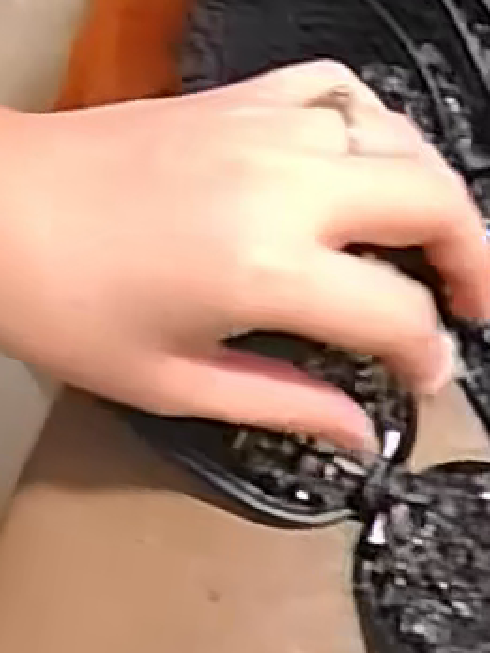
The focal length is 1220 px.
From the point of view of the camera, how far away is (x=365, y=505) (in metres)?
0.372

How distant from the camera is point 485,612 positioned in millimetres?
356

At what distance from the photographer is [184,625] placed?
1.202 ft

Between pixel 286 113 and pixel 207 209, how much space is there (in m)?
0.038

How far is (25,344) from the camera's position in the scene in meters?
0.301

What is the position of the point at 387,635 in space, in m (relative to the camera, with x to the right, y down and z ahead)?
(0.041, 0.087, 0.357)

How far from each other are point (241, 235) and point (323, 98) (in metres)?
0.050

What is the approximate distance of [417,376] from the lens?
1.049 ft

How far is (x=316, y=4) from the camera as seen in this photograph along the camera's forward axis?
38.5 centimetres

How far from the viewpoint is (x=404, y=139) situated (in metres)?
0.311

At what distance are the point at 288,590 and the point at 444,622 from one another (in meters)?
0.047

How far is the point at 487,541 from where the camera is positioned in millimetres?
362

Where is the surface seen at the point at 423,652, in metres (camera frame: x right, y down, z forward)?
(0.050, 0.090, 0.353)

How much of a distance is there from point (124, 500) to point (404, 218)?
0.444 ft

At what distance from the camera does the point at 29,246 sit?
0.290 m

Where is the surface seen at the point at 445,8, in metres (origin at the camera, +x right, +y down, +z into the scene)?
(0.065, -0.103, 0.386)
